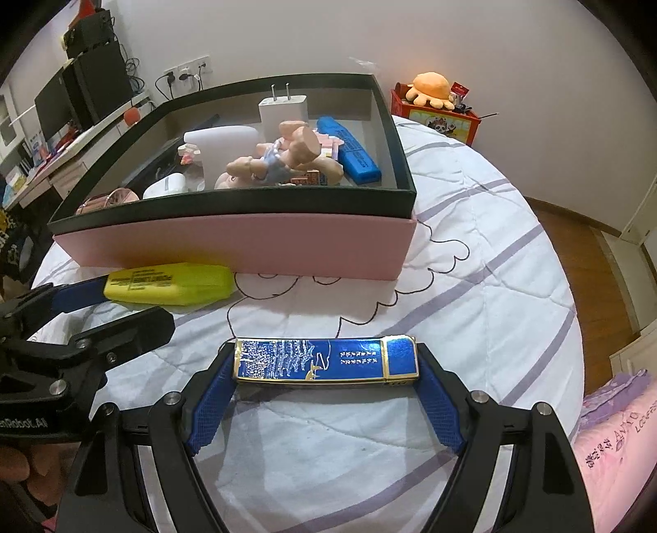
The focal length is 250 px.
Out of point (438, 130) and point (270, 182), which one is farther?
point (438, 130)

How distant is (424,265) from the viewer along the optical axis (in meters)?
0.14

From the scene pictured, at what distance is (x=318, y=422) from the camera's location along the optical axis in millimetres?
99

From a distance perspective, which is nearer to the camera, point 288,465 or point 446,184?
point 288,465

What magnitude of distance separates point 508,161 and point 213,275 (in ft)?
5.02

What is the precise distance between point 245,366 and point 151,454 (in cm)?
8.0

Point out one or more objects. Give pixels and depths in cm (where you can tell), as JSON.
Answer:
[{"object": "desk", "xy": [70, 175]}, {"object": "blue marker", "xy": [349, 149], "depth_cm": 18.4}, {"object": "box", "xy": [234, 246], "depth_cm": 12.2}]

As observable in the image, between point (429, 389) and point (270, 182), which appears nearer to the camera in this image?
point (429, 389)

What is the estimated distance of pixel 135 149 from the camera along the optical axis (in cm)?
20.9

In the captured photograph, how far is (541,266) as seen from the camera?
13.6cm

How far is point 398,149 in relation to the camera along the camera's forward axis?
11.3 cm

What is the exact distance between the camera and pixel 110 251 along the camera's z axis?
132mm

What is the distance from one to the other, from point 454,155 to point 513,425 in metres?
0.24

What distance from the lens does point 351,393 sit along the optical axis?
0.347 feet

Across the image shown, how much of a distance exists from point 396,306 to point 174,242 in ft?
0.41

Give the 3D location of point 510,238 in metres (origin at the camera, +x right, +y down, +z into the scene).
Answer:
(0.139, -0.032, 0.149)

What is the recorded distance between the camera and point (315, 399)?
0.344 ft

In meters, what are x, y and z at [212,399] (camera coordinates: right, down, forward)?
(-0.040, 0.042, 0.078)
